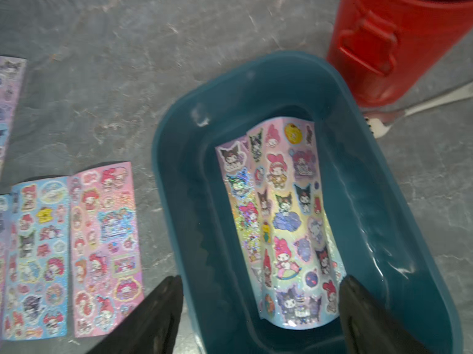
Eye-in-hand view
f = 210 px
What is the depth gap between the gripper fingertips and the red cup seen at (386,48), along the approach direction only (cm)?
8.9 cm.
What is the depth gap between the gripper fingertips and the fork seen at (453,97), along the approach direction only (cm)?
14.9 cm.
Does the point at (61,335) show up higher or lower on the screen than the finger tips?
Lower.
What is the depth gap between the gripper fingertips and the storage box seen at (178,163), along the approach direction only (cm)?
11.3 cm.
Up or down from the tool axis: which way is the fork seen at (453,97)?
Up.
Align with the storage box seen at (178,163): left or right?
Left.
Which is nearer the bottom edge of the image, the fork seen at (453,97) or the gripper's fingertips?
The gripper's fingertips.
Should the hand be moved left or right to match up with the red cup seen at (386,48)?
Right.
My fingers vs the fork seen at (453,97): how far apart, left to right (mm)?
188 mm right.
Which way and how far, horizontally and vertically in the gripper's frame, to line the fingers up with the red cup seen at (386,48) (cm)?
8.0 cm right; 9.3 cm up.
